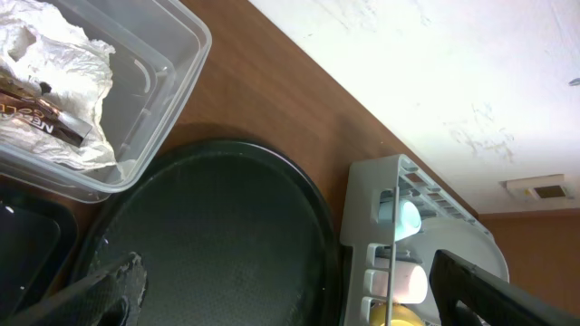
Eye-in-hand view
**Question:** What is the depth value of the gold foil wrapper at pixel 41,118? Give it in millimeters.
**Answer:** I'd estimate 250 mm.

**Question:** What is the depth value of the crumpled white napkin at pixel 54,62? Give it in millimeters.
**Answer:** I'd estimate 249 mm.

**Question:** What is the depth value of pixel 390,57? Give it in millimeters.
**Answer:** I'd estimate 535 mm.

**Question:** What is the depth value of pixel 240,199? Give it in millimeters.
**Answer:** I'd estimate 400 mm.

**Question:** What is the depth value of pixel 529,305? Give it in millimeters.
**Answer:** I'd estimate 60 mm.

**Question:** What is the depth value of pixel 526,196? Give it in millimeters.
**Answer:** I'd estimate 841 mm.

